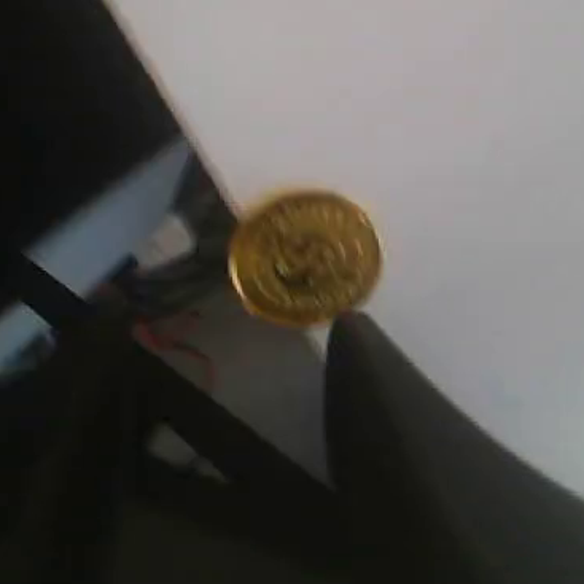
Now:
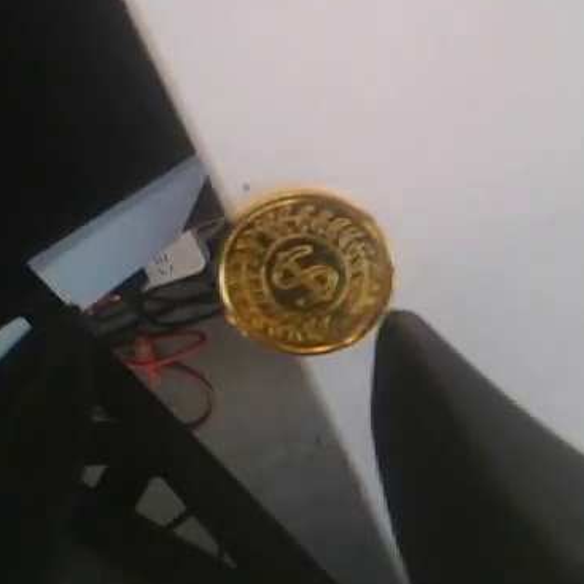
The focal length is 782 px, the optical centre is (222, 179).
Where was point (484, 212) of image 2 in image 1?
[412, 156]
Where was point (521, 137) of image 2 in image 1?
[435, 87]
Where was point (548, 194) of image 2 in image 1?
[464, 134]
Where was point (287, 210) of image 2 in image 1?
moved
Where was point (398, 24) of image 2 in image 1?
[318, 2]
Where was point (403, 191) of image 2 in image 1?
[341, 146]
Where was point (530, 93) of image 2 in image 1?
[438, 48]
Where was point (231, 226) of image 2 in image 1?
moved
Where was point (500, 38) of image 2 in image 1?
[406, 4]
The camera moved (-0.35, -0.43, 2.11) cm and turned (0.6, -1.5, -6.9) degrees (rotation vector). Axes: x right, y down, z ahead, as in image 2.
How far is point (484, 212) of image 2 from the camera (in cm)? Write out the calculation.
Same point in image 1: (412, 156)
Lens distortion: small
Corrected for the turn = (412, 156) rotated by (-0.6, 1.5, 6.9) degrees = (435, 188)
Parallax in x = 435 − 484 = -49 px
Pixels from centre = 435 − 222 = 213 px
Depth = (focal length × move right − pixels from centre × move ahead) ÷ parallax = (782 × (-0.35) − 213 × 2.11) ÷ (-49) = (-273.7 − 449.43) ÷ (-49) = -723.13 ÷ (-49) = 14.8 cm
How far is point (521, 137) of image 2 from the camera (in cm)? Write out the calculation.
Same point in image 1: (435, 87)
Lens distortion: small
Corrected for the turn = (435, 87) rotated by (-0.6, 1.5, 6.9) degrees = (466, 122)
Parallax in x = 466 − 521 = -55 px
Pixels from centre = 466 − 222 = 244 px
Depth = (focal length × move right − pixels from centre × move ahead) ÷ parallax = (782 × (-0.35) − 244 × 2.11) ÷ (-55) = (-273.7 − 514.84) ÷ (-55) = -788.54 ÷ (-55) = 14.3 cm
